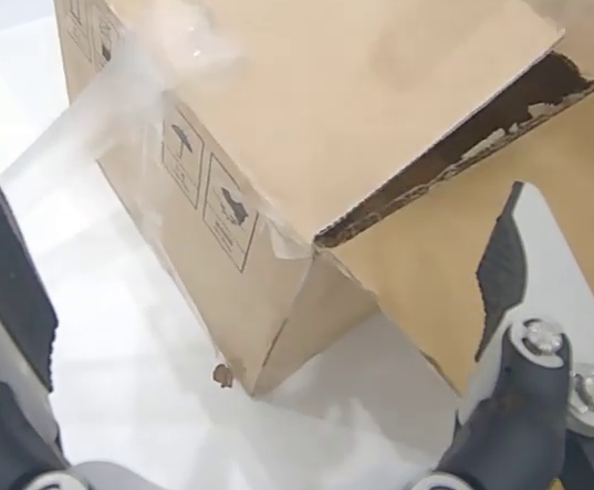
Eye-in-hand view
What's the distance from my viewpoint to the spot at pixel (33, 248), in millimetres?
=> 330 millimetres
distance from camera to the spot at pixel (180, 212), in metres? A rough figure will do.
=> 0.26 metres
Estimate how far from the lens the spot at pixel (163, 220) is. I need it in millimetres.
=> 291 millimetres
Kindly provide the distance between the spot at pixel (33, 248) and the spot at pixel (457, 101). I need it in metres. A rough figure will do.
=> 0.27 metres
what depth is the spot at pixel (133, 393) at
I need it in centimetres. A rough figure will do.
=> 30 centimetres
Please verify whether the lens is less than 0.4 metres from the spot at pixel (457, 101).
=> yes
